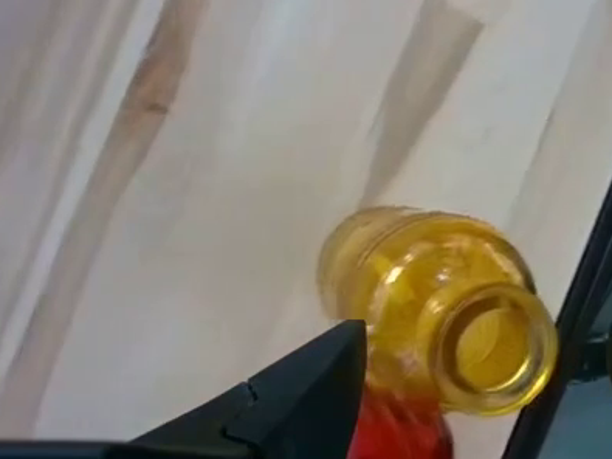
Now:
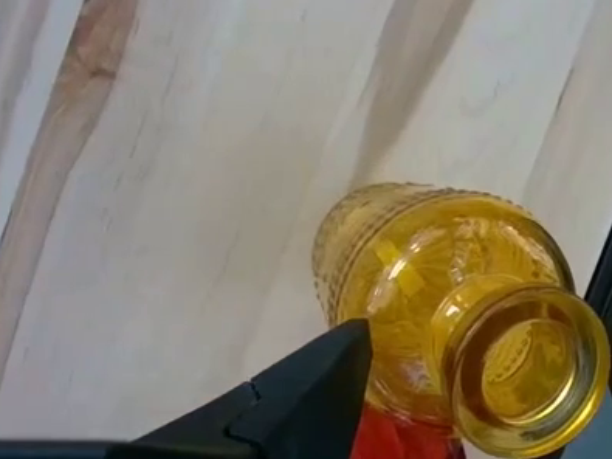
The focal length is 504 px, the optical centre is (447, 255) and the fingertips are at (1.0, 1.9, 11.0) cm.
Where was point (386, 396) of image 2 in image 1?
[384, 377]
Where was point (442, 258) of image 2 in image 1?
[430, 267]
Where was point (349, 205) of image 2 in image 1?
[352, 224]
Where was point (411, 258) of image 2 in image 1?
[405, 266]
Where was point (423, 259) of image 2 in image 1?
[415, 268]
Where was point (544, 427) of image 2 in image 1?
[509, 391]
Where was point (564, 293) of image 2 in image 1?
[524, 292]
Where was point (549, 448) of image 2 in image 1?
[514, 409]
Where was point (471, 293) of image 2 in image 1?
[451, 293]
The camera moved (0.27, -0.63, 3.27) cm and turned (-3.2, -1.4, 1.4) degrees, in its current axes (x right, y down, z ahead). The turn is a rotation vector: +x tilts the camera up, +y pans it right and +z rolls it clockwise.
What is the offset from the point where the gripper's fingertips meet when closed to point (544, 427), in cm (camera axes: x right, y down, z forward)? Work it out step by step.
In image 1: (509, 391)
Lens distortion: small
Corrected for the turn = (509, 391) rotated by (3.2, 1.4, -1.4) degrees = (524, 360)
Disparity in y = 360 - 427 = -67 px
Pixels from centre = 360 - 255 = 105 px
Depth = (focal length * move down - pixels from centre * move ahead) / disparity = (504 * (-0.63) - 105 * 3.27) / (-67) = (-317.52 - 343.35) / (-67) = -660.87 / (-67) = 9.9 cm
Right of the camera = (x - centre x) * depth / focal length = (544 - 447) * 9.9 / 504 = 1.9 cm
Down from the camera = (y - centre y) * depth / focal length = (427 - 255) * 9.9 / 504 = 3.4 cm
Offset = (right, down, depth) - fingertips = (1.9, 3.4, 9.9) - (1.0, 1.9, 11.0) = (0.9, 1.5, -1.1) cm
Between the fingers? maybe
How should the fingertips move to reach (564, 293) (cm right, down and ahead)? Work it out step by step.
In image 1: (524, 292)
Lens distortion: small
Corrected for the turn = (524, 292) rotated by (3.2, 1.4, -1.4) degrees = (537, 262)
Disparity in y = 262 - 293 = -31 px
Pixels from centre = 262 - 255 = 7 px
Depth = (focal length * move down - pixels from centre * move ahead) / disparity = (504 * (-0.63) - 7 * 3.27) / (-31) = (-317.52 - 22.89) / (-31) = -340.41 / (-31) = 11.0 cm
Right of the camera = (x - centre x) * depth / focal length = (564 - 447) * 11.0 / 504 = 2.6 cm
Down from the camera = (y - centre y) * depth / focal length = (293 - 255) * 11.0 / 504 = 0.8 cm
Offset = (right, down, depth) - fingertips = (2.6, 0.8, 11.0) - (1.0, 1.9, 11.0) = (1.6, -1.1, 0.0) cm
Between the fingers? yes
